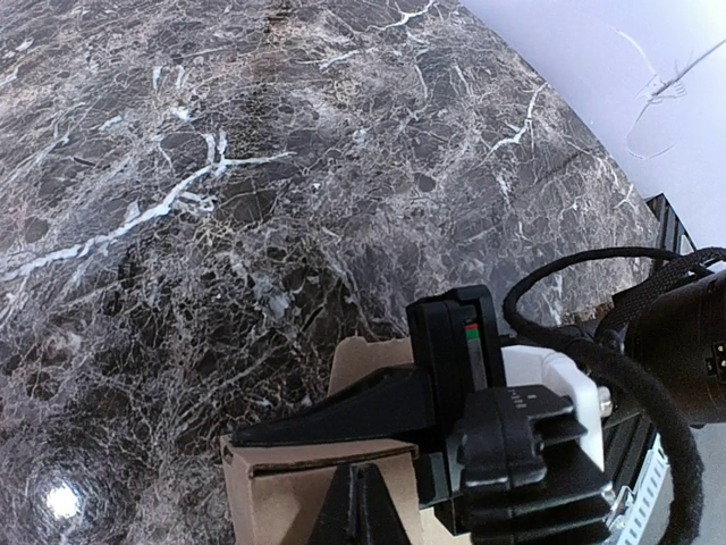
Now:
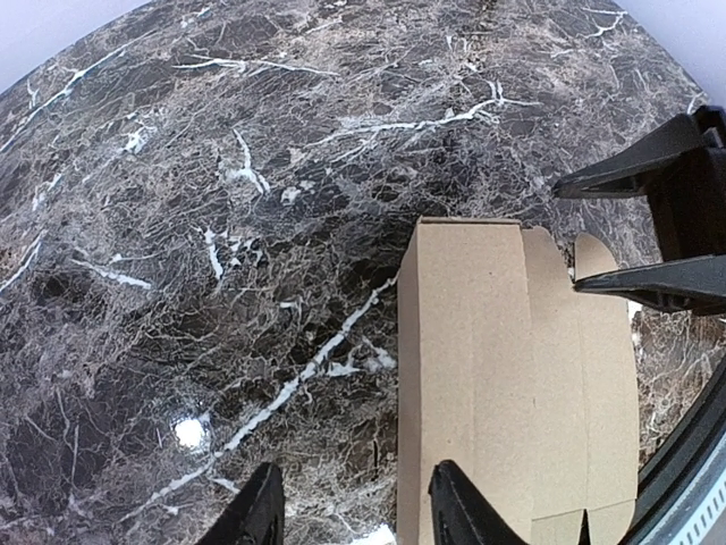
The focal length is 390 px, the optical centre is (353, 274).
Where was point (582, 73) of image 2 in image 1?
[369, 85]
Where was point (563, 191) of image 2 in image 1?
moved
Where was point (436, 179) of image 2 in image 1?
[108, 347]
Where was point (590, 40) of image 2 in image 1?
[388, 32]
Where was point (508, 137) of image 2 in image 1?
[227, 234]
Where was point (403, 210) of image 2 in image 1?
[68, 411]
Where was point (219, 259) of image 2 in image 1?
out of view
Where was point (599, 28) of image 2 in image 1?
[404, 15]
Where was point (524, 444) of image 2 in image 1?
out of view
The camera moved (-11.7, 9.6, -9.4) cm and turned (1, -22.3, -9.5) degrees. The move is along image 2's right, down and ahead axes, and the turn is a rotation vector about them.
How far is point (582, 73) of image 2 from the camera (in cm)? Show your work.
Match in image 1: (369, 85)
Lens distortion: too large to triangulate
Depth ≈ 34.5 cm
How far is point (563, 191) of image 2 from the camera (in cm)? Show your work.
Match in image 1: it moved, so can't triangulate
Depth ≈ 16.3 cm
